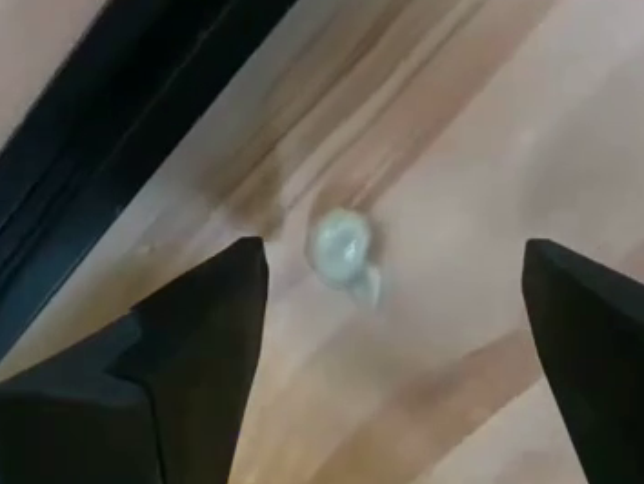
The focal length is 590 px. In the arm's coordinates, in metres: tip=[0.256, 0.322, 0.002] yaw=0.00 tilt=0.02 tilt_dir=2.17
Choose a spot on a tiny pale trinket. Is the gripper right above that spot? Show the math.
Tiny pale trinket: pixel (342, 252)
Where the gripper would land: (401, 252)
Offset right in the image ≈ -0.011 m
Offset up in the image ≈ 0.000 m
Image right, in the arm's axes = (cos(yaw), sin(yaw)) = (cos(0.00), sin(0.00)) = (1.000, 0.000)
Image up, in the arm's axes = (-sin(yaw), cos(yaw)) = (0.000, 1.000)
Move = offset right · image right + offset up · image up = -0.011 · (1.000, 0.000) + 0.000 · (0.000, 1.000) = (-0.011, 0.000) m
Target = tip + move = (0.256, 0.322) + (-0.011, 0.000) = (0.245, 0.322) m
Distance to move = √((-0.011)² + 0.000²) = 0.011 m
Lined up (within 0.02 m)? 0.011 < 0.02, so yes
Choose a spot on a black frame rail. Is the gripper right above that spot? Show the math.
Black frame rail: pixel (184, 53)
Where the gripper would land: (401, 252)
Offset right in the image ≈ -0.036 m
Offset up in the image ≈ 0.040 m
Image right, in the arm's axes = (cos(yaw), sin(yaw)) = (cos(0.00), sin(0.00)) = (1.000, 0.000)
Image up, in the arm's axes = (-sin(yaw), cos(yaw)) = (0.000, 1.000)
Move = offset right · image right + offset up · image up = -0.036 · (1.000, 0.000) + 0.040 · (0.000, 1.000) = (-0.036, 0.040) m
Target = tip + move = (0.256, 0.322) + (-0.036, 0.040) = (0.220, 0.362) m
Distance to move = √((-0.036)² + 0.040²) = 0.054 m
Lined up (within 0.02 m)? 0.054 ≥ 0.02, so no
